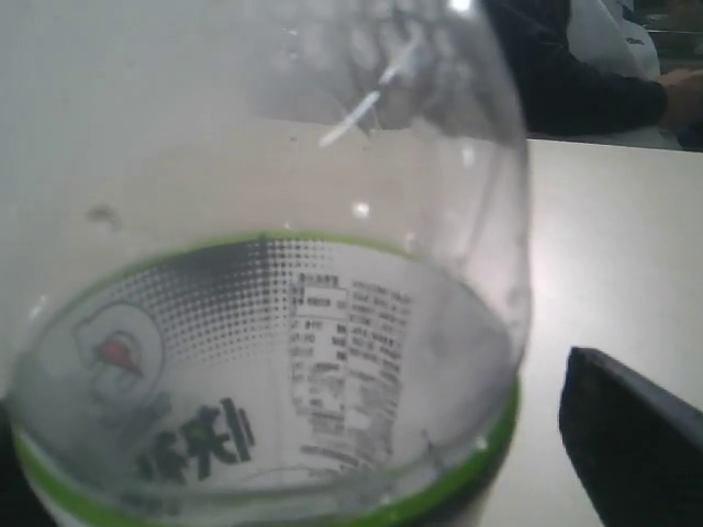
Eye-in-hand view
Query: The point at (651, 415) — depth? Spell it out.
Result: nine centimetres
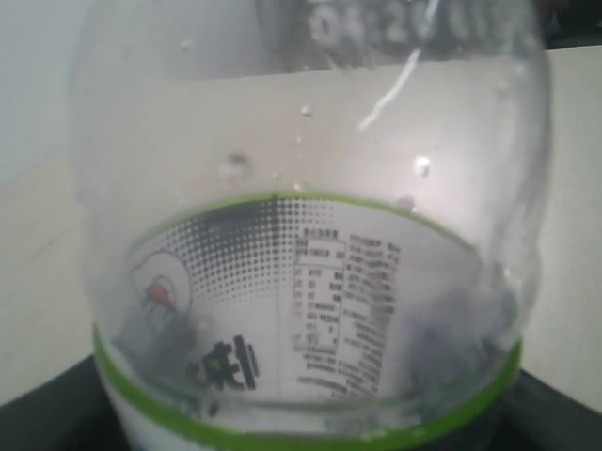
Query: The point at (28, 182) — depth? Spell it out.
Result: forty-nine centimetres
